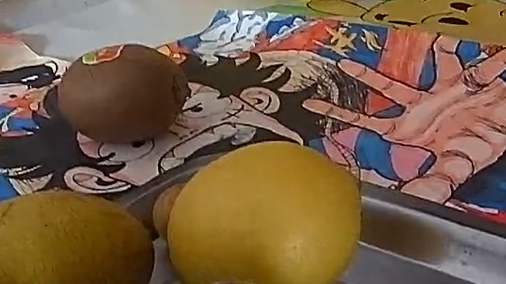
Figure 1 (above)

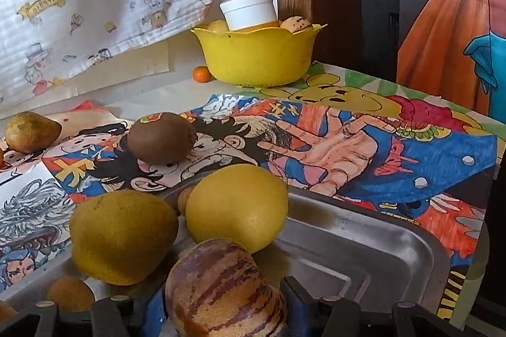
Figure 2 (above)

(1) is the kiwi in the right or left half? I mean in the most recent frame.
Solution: left
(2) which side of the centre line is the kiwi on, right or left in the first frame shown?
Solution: left
